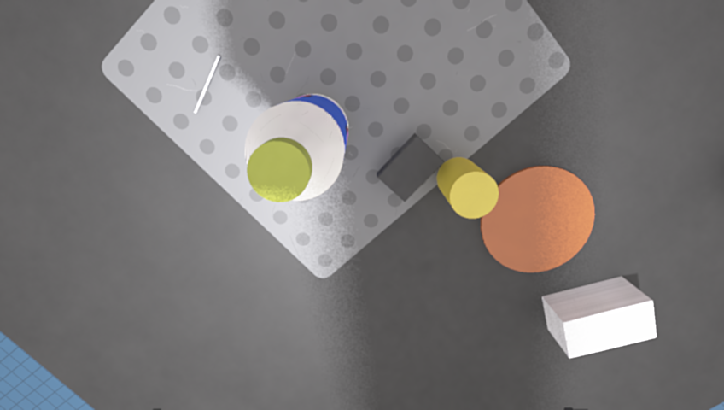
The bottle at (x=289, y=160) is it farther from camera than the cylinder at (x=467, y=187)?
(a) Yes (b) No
(b)
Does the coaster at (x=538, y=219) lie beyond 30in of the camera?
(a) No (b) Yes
(a)
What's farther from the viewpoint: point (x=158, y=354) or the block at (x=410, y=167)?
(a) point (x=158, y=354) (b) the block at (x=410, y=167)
(a)
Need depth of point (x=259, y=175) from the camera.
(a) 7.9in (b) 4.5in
(a)
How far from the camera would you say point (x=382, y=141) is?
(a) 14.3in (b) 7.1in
(a)
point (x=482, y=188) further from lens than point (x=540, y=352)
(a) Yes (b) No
(b)
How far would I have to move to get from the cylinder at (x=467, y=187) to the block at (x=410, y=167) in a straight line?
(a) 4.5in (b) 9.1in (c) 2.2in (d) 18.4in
(c)
